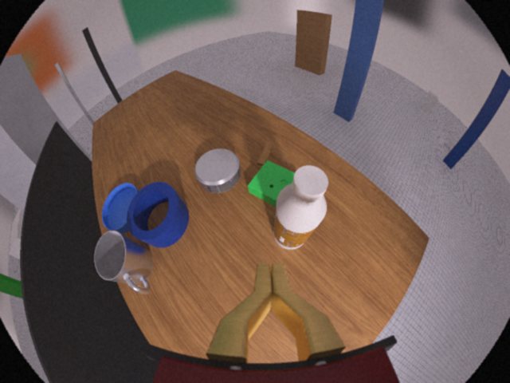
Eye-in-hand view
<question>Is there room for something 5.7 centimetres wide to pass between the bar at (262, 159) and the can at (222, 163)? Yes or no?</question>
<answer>No</answer>
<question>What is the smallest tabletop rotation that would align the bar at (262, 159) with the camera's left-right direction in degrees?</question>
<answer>Around 69°</answer>
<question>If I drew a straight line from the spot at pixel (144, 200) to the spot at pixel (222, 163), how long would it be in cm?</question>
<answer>Around 16.2 centimetres</answer>
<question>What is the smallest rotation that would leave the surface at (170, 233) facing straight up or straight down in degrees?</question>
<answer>Around 89°</answer>
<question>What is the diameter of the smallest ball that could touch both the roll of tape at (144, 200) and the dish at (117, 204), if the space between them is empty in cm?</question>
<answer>Around 0.7 centimetres</answer>
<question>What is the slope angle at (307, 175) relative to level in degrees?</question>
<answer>Around 0°</answer>
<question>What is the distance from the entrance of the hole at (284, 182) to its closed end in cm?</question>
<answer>Around 0.4 centimetres</answer>
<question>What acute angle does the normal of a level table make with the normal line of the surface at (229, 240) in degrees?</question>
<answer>Around 0°</answer>
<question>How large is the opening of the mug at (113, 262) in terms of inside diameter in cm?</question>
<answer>Around 7.6 centimetres</answer>
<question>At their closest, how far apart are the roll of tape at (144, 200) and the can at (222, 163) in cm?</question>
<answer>Around 4.3 centimetres</answer>
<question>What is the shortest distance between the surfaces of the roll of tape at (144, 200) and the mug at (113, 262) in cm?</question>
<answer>Around 0.8 centimetres</answer>
